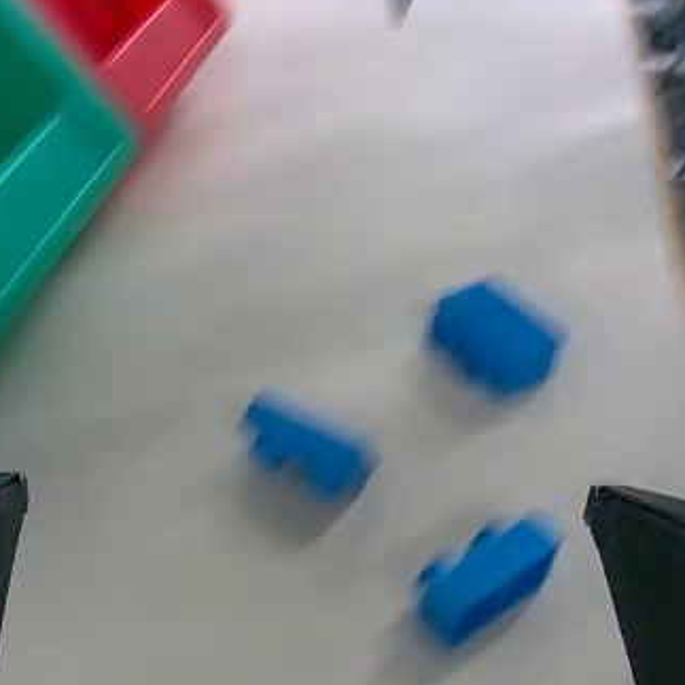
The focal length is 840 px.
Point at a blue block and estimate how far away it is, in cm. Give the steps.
Position in the image: (505, 567)
Opposite edges: (422, 619), (553, 532)
Apparent size = sqrt((553 - 422)**2 + (619 - 532)**2) = 157 px
True size ~ 3.3 cm
Depth = focal length * true size / apparent size = 840 * 3.3 / 157 = 17.7 cm
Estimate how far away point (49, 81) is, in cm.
27.0
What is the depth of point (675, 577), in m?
0.084
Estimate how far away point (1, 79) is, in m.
0.275
